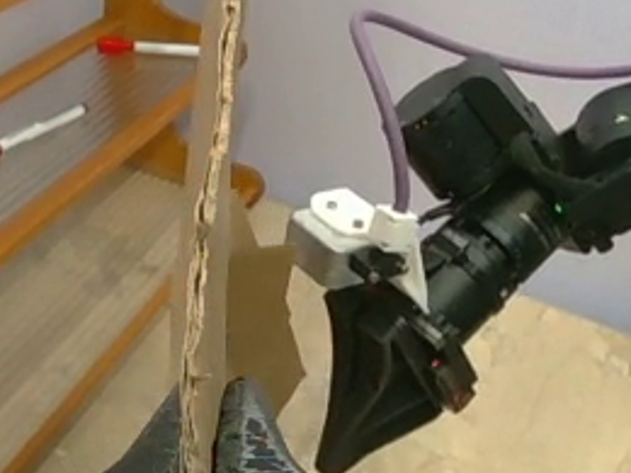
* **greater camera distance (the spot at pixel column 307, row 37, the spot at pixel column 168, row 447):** The spot at pixel column 307, row 37.
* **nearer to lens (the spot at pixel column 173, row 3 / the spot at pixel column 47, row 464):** The spot at pixel column 47, row 464.
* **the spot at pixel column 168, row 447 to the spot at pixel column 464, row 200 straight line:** 43.1 centimeters.
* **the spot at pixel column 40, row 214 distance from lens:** 61.1 centimeters.
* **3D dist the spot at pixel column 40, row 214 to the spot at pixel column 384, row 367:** 25.5 centimeters.
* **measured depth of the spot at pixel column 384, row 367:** 50.7 centimeters.
